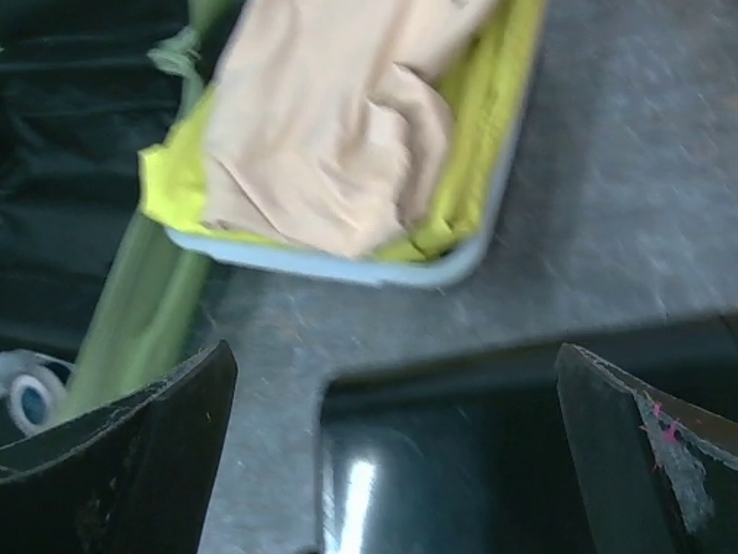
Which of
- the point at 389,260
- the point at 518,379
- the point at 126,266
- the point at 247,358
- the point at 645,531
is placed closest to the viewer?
the point at 645,531

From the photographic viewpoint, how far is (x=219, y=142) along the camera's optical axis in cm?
41.6

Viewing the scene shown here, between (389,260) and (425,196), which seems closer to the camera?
(425,196)

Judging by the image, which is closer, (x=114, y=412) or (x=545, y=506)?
(x=114, y=412)

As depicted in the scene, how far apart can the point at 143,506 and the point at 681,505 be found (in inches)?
3.40

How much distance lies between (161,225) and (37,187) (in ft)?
1.05

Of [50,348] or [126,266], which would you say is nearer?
[126,266]

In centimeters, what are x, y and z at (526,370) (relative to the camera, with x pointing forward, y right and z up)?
(25.2, 7.1, -4.2)

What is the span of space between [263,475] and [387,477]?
0.805 ft

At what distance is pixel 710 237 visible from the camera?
405mm

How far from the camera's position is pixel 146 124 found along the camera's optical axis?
0.61 m

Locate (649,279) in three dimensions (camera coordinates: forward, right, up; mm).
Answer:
(410, 208, -2)

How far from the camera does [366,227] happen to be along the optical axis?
0.35 meters

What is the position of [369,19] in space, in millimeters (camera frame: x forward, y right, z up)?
(432, 0, 195)

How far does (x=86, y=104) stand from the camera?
0.62 m

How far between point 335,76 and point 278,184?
0.318 ft

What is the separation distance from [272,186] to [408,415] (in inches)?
8.25

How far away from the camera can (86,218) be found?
0.63 meters

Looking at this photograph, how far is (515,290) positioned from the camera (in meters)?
0.45

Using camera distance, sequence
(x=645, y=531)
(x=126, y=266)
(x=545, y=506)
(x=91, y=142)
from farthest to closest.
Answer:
(x=91, y=142), (x=126, y=266), (x=545, y=506), (x=645, y=531)

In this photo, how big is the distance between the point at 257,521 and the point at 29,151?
52.8 centimetres

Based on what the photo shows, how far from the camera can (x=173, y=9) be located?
1.704ft

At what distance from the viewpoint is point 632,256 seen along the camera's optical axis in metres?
0.42
